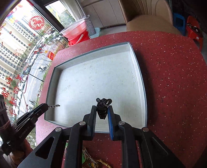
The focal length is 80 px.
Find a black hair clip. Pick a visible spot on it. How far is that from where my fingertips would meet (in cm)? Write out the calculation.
Where the fingertips would meet: at (102, 110), depth ≈ 12.9 cm
Black hair clip: at (102, 108), depth ≈ 11.8 cm
Ahead = object depth - fingertip depth = 11.8 - 12.9 = -1.1 cm
Right of the fingertips ≈ 0.1 cm
Down from the fingertips ≈ -0.7 cm
Straight-line distance = sqrt(ahead^2 + right^2 + down^2) = sqrt((-1.1)^2 + 0.1^2 + (-0.7)^2) = 1.3 cm
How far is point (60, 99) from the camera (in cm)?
25.2
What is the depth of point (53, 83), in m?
0.270
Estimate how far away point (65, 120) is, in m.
0.215
